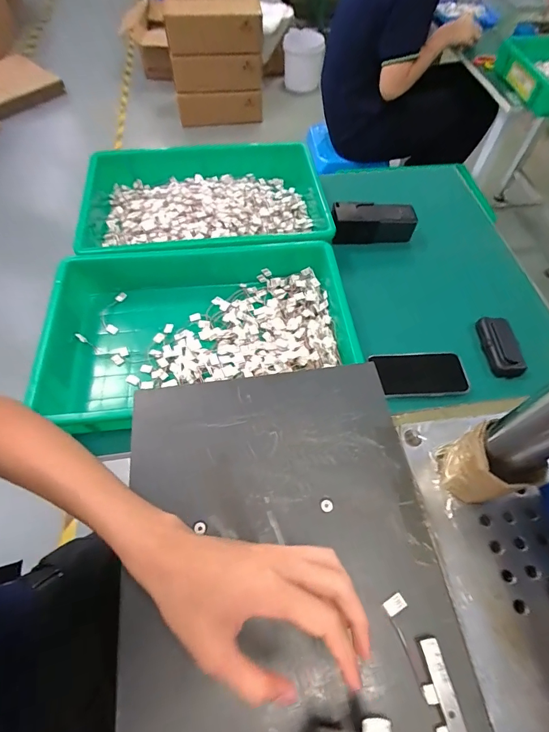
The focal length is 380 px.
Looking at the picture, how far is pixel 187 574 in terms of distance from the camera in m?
0.261

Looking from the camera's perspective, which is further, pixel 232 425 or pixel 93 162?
pixel 93 162

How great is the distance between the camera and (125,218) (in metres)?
0.739

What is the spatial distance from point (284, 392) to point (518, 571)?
0.292 m

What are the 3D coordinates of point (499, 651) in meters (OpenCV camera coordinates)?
(0.197, 0.250, 0.333)

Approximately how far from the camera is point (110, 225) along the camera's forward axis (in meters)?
0.733

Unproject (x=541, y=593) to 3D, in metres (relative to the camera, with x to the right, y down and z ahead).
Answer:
(0.250, 0.213, 0.355)

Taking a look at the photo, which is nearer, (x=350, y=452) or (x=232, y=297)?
(x=350, y=452)

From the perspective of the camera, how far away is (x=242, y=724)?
31.0 cm

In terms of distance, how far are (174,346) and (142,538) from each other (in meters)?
0.357

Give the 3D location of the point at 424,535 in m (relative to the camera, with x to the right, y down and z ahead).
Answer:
(0.148, 0.168, 0.376)

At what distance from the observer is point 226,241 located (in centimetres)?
63.0

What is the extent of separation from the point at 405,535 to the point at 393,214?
0.582 metres

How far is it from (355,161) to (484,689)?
4.982 ft

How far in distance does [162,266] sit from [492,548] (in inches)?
22.86

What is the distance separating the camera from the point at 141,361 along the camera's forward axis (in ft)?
1.930

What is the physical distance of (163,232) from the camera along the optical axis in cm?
67.2

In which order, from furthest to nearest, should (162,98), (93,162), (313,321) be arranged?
(162,98)
(93,162)
(313,321)

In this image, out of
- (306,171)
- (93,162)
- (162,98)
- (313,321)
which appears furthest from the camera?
(162,98)

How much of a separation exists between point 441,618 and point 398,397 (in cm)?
28.5

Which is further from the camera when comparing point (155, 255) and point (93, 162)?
point (93, 162)

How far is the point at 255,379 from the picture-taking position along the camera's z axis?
470 millimetres

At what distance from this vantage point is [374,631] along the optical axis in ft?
1.102
